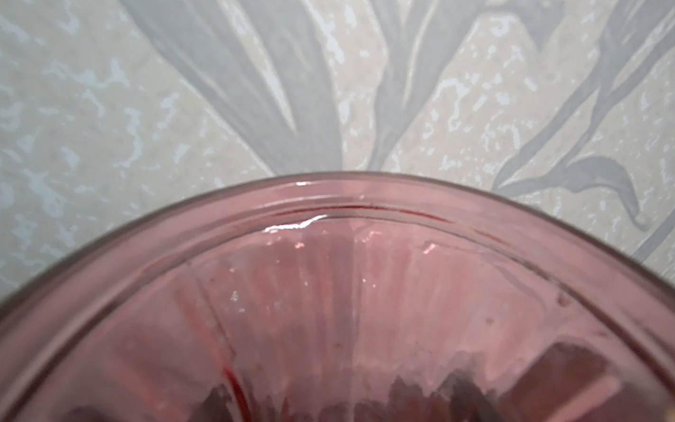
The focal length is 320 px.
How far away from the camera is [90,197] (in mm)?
186

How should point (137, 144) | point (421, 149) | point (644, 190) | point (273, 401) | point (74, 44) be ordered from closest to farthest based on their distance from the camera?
point (273, 401), point (74, 44), point (137, 144), point (421, 149), point (644, 190)

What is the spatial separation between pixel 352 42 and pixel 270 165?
0.261 feet

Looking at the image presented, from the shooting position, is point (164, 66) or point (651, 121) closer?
point (164, 66)

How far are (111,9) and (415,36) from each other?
148 mm

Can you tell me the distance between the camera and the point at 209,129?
0.18 m

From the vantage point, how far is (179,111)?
173 mm

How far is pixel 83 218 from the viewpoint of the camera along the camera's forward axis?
0.625 ft

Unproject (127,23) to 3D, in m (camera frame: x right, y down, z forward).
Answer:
(-0.098, -0.082, 0.153)

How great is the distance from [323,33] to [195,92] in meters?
0.07

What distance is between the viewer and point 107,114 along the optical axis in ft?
0.55

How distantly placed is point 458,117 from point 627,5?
0.11m

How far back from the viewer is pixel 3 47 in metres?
0.15

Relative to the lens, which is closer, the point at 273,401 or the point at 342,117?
the point at 273,401

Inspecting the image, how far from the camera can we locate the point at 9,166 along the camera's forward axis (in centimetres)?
17.2

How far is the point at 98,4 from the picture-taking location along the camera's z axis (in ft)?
0.49

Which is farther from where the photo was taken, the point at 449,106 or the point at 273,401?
the point at 449,106

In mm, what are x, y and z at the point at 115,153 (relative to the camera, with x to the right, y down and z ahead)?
(-121, -29, 178)

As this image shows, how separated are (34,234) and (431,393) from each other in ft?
0.75

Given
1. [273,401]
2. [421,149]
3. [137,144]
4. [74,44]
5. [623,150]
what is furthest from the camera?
[623,150]

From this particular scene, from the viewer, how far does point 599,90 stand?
0.21 m

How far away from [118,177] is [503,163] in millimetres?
243

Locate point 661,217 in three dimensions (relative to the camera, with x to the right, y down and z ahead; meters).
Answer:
(0.283, 0.006, 0.268)
